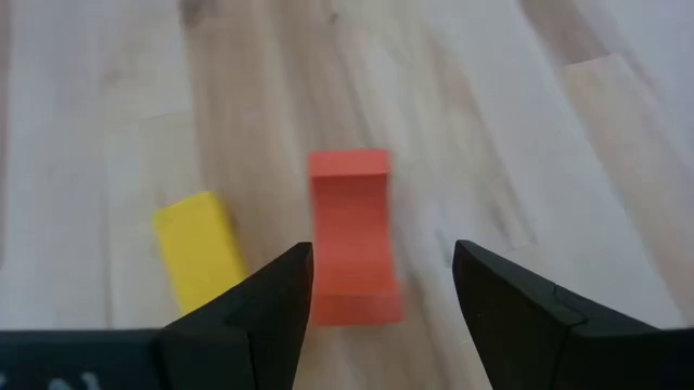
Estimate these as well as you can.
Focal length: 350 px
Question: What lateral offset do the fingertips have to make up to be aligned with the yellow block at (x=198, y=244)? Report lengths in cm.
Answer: Left by 6.8 cm.

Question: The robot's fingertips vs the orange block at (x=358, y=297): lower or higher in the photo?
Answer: Higher.

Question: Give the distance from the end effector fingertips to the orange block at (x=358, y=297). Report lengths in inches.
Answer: 1.1 in.

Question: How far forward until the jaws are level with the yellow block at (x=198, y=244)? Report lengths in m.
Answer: 0.021 m.

